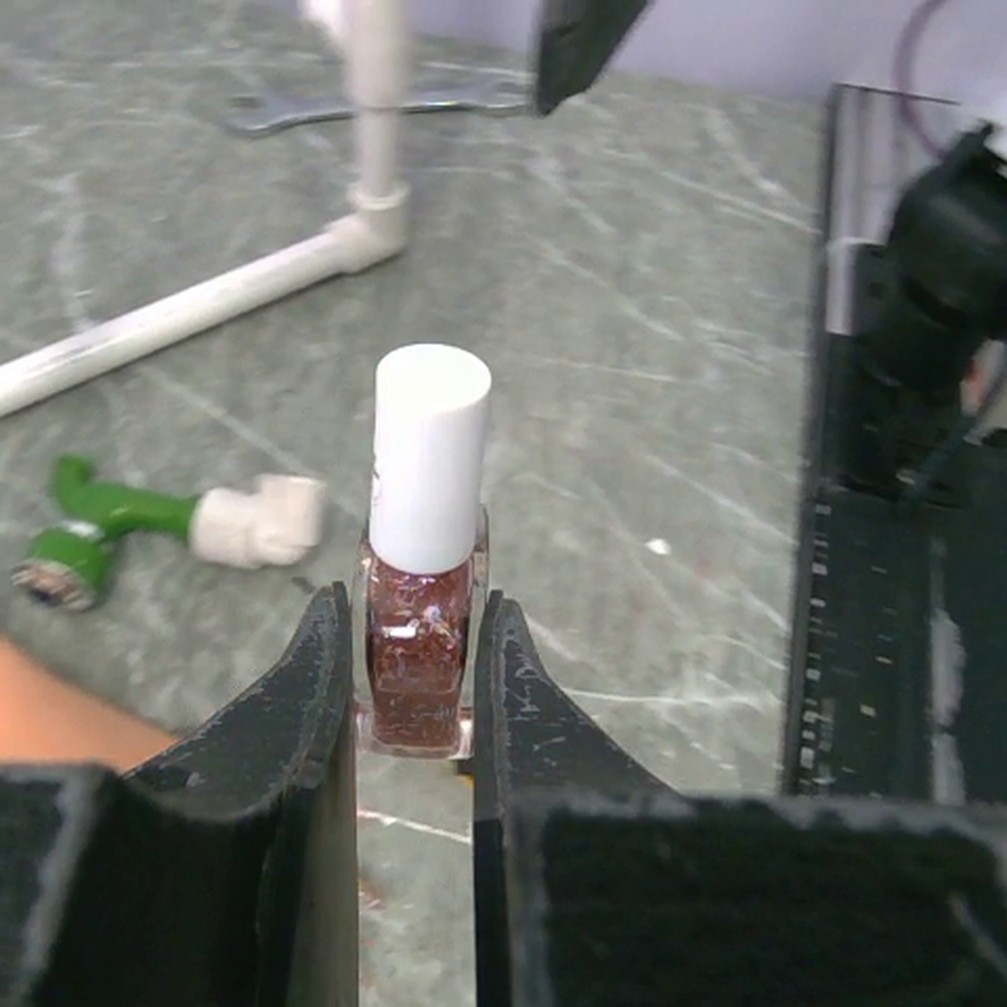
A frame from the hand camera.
Taking the green fitting as reference, the bottle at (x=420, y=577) appears on the right side in the photo.
Judged by distance to the camera, the green fitting versus the bottle is farther.
